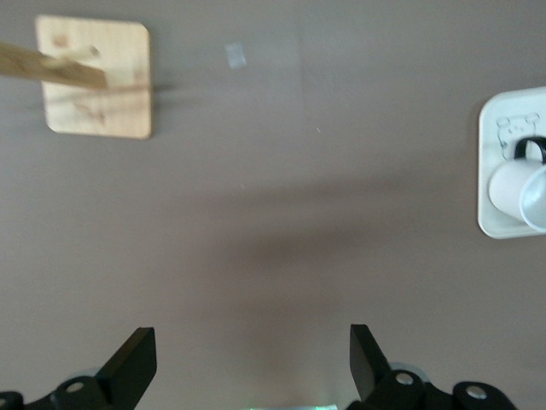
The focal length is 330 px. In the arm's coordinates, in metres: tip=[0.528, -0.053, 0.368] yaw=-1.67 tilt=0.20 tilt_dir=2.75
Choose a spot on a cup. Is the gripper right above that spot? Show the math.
Cup: at (518, 181)
Where the gripper would land: (282, 183)
Error right in the image: about 0.319 m
Error up in the image: about 0.014 m
Image right, in the arm's axes = (cos(yaw), sin(yaw)) = (cos(-1.67), sin(-1.67)) = (-0.099, -0.995)
Image up, in the arm's axes = (-sin(yaw), cos(yaw)) = (0.995, -0.099)
Move = error right * image right + error up * image up = 0.319 * (-0.099, -0.995) + 0.014 * (0.995, -0.099) = (-0.018, -0.319) m
New position = tip + move = (0.528, -0.053) + (-0.018, -0.319) = (0.510, -0.372) m
Distance to move = sqrt((-0.018)^2 + (-0.319)^2) = 0.320 m
Lined up (within 0.02 m)? 0.320 >= 0.02, so no
